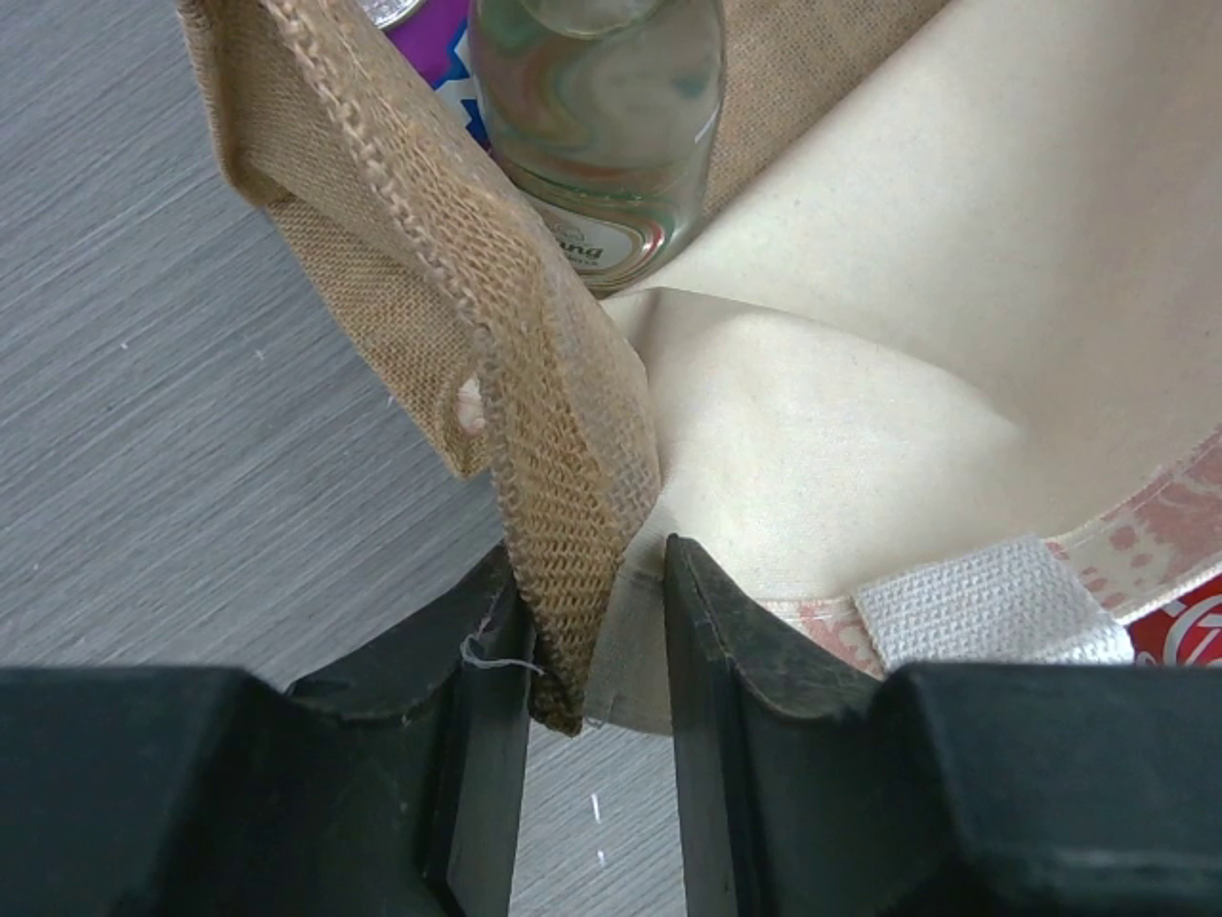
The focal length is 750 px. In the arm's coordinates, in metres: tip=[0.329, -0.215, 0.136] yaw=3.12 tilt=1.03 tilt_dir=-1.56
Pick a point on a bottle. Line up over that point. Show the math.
Bottle: pixel (602, 115)
Where the gripper would land: (600, 546)
Gap right in the image ≈ -0.001 m
Gap up in the image ≈ 0.093 m
Image right, in the arm's axes = (cos(yaw), sin(yaw)) = (cos(3.12), sin(3.12)) = (-1.000, 0.022)
Image up, in the arm's axes = (-sin(yaw), cos(yaw)) = (-0.022, -1.000)
Move = gap right × image right + gap up × image up = -0.001 × (-1.000, 0.022) + 0.093 × (-0.022, -1.000) = (-0.001, -0.093) m
Goal = tip + move = (0.329, -0.215) + (-0.001, -0.093) = (0.328, -0.308) m
Distance to move = √((-0.001)² + (-0.093)²) = 0.093 m
Lined up to begin with (within 0.02 m)? 0.093 ≥ 0.02, so no
